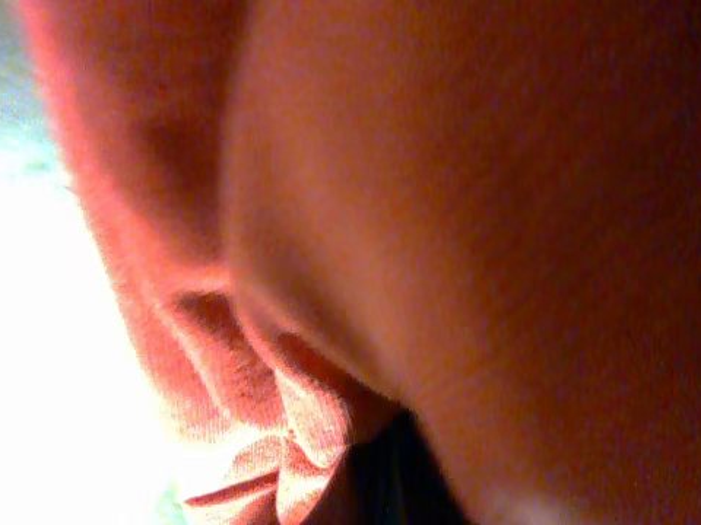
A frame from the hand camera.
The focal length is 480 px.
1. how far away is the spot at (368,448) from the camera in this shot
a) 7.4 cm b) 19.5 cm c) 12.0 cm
a
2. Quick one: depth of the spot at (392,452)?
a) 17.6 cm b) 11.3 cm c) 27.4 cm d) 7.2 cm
d
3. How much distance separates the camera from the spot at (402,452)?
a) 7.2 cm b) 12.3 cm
a
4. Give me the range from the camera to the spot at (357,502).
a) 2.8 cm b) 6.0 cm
b
